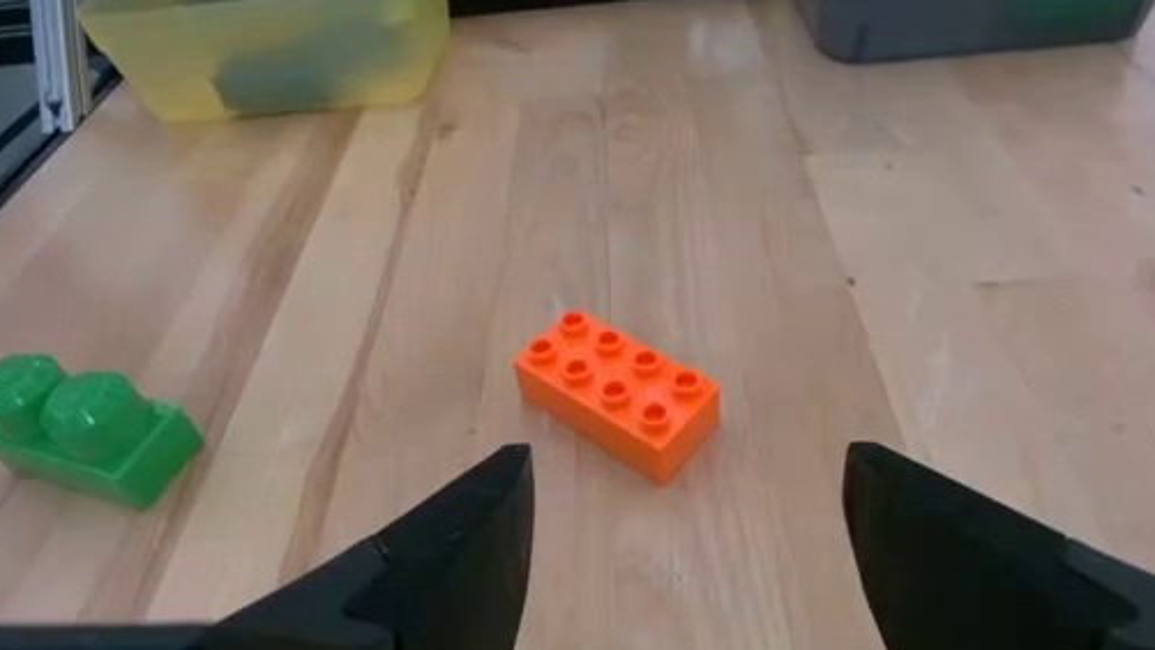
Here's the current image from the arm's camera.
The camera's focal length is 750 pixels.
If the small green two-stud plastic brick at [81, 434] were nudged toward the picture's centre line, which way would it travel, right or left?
right
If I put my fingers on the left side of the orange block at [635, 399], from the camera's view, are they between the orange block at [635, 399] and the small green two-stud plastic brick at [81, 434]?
yes
